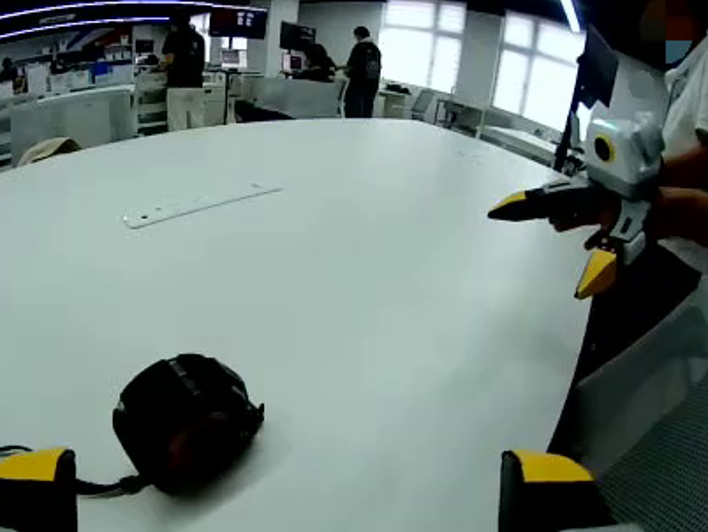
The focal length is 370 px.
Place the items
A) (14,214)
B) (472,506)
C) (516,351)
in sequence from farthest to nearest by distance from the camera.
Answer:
1. (14,214)
2. (516,351)
3. (472,506)

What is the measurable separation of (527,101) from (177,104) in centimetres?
504.8

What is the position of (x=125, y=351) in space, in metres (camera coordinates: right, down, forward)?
(-0.205, 0.076, 0.285)

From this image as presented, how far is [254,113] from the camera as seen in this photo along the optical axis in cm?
172.8

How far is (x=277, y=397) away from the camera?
28.5cm

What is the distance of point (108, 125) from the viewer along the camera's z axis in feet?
3.340

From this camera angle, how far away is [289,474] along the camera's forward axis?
226 mm

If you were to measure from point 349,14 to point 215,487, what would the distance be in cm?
769.0

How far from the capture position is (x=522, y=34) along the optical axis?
4.697m

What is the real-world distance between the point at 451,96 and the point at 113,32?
5855 mm

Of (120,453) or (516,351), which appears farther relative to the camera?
(516,351)

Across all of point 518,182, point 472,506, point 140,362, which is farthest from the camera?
point 518,182

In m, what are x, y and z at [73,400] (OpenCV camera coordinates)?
(-0.225, 0.108, 0.223)

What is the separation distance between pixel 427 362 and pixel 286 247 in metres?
0.248

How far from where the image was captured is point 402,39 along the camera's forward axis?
229.85 inches

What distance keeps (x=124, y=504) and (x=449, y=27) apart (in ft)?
22.667

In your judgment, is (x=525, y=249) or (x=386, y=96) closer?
(x=525, y=249)

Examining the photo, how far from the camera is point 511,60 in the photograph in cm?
497.4

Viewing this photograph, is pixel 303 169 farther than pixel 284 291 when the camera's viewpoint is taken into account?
Yes

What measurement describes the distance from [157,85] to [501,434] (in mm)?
3486

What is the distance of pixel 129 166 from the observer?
2.332 feet

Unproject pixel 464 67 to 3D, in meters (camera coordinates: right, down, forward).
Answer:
(1.935, -3.316, 5.442)

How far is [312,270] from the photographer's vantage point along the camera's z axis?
0.461m
